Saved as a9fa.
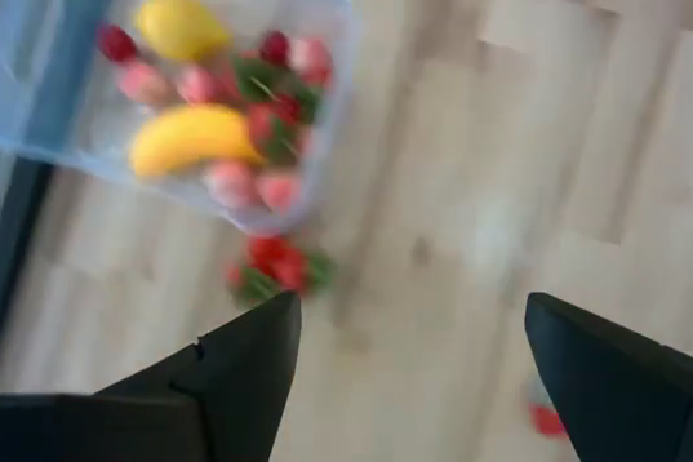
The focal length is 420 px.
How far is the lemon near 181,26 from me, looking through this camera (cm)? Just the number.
26.4
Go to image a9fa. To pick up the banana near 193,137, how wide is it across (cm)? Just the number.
4.1
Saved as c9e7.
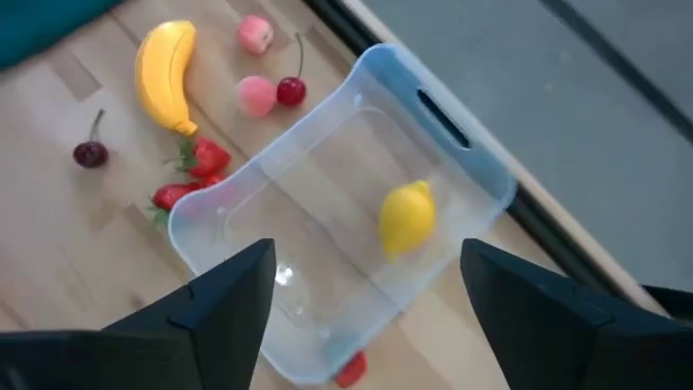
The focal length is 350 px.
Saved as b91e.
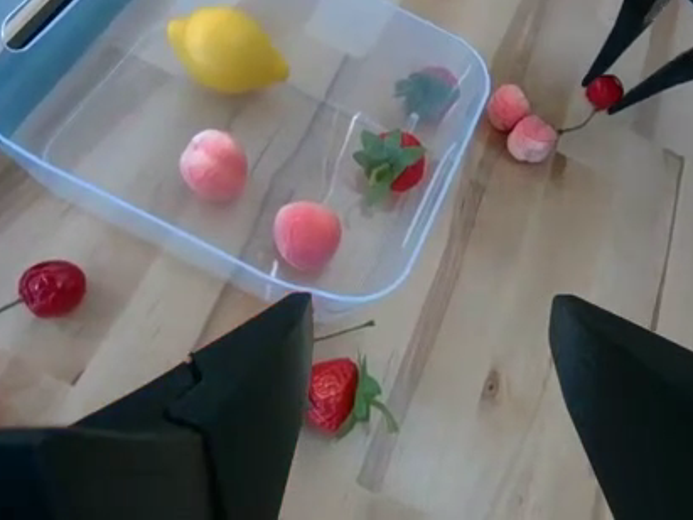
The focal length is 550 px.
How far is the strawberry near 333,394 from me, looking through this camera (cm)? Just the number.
23.1
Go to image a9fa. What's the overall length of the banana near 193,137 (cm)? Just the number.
7.9
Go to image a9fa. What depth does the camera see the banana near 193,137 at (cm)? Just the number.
26.8
